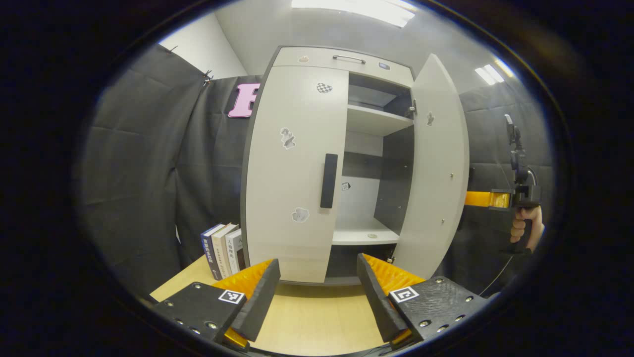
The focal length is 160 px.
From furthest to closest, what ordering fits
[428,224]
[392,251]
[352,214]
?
1. [352,214]
2. [392,251]
3. [428,224]

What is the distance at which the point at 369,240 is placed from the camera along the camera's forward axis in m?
0.491

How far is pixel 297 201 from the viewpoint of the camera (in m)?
0.434

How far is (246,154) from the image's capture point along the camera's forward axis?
417mm

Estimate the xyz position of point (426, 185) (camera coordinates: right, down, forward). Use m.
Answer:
(0.321, 0.017, 0.376)

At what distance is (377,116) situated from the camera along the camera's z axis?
1.579 ft

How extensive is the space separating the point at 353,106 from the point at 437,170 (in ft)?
1.112

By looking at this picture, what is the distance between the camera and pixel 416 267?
1.063ft

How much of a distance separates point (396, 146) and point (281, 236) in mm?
585

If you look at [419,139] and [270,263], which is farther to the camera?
[419,139]

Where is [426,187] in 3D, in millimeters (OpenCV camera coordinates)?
(321, 24, 376)

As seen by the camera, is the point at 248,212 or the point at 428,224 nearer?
the point at 428,224

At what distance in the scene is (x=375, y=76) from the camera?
412mm

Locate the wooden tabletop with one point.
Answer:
(317, 322)

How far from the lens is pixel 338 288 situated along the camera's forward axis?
1.796 feet

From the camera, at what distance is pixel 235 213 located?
88.4 centimetres

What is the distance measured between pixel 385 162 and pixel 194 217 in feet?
4.009

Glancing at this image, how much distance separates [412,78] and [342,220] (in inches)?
30.80

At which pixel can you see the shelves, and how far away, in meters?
(374, 119), 0.513 meters

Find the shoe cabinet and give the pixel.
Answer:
(297, 59)
